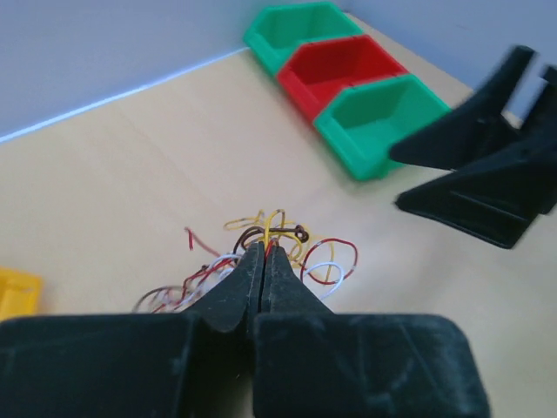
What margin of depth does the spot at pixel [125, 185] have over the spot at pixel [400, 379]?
40.1 cm

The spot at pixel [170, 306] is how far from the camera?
35.6 cm

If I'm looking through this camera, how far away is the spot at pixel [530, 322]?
41.2 cm

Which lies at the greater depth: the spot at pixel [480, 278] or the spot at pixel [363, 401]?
the spot at pixel [480, 278]

